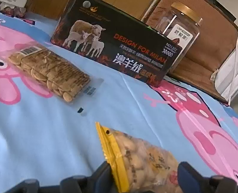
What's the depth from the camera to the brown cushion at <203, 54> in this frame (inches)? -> 27.1 in
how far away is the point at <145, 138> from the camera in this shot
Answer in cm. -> 22.3 cm
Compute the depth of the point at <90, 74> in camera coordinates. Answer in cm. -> 27.6 cm
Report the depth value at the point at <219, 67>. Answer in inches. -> 29.4 in
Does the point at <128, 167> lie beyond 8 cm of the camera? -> yes
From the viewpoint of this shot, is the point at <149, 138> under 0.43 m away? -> yes
